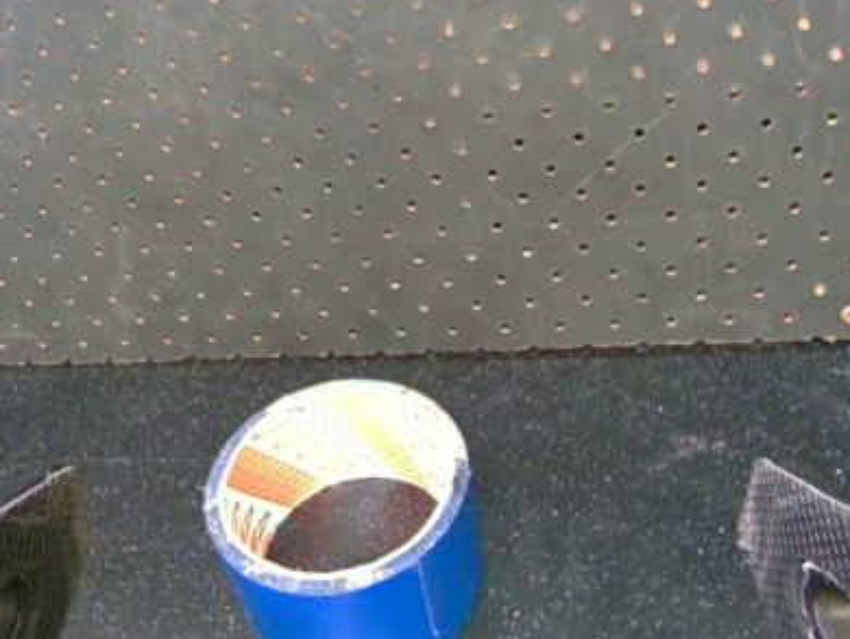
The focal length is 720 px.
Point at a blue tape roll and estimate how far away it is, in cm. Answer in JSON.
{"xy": [397, 598], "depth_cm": 20.7}
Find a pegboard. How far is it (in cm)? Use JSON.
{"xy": [565, 103], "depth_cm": 30.1}
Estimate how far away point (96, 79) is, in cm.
33.6
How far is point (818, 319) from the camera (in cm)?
31.9
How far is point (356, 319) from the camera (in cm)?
36.1
